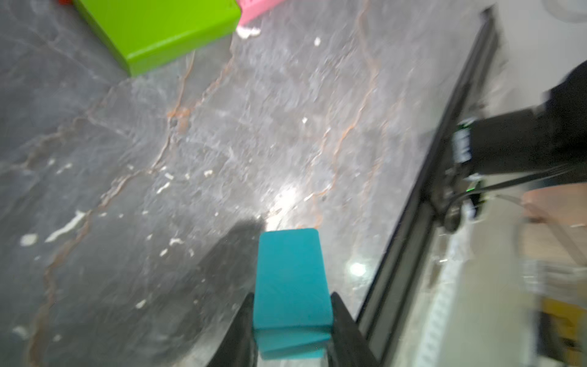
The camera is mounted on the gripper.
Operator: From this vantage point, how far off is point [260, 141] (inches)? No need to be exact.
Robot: 5 in
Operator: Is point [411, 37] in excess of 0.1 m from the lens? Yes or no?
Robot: Yes
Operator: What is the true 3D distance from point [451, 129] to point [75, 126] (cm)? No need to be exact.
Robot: 32 cm
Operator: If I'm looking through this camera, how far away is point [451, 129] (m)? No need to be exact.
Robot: 0.24 m
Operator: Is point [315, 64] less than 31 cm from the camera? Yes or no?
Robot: Yes
